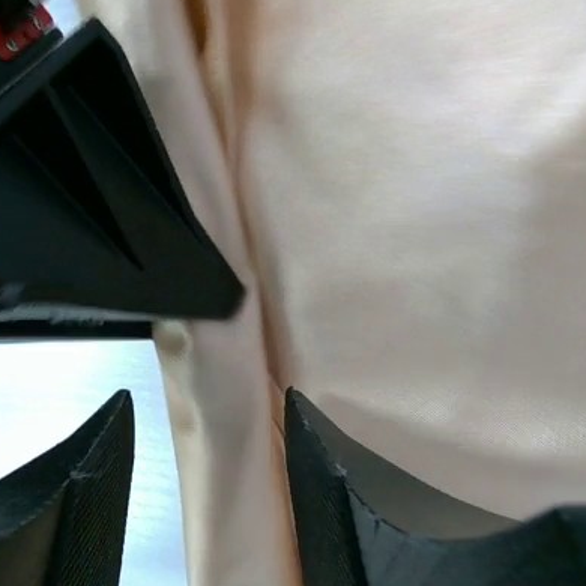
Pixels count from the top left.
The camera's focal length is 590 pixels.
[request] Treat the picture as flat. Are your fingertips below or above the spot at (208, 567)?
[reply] above
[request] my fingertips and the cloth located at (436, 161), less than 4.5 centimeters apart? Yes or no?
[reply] no
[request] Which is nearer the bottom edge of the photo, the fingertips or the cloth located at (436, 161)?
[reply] the fingertips
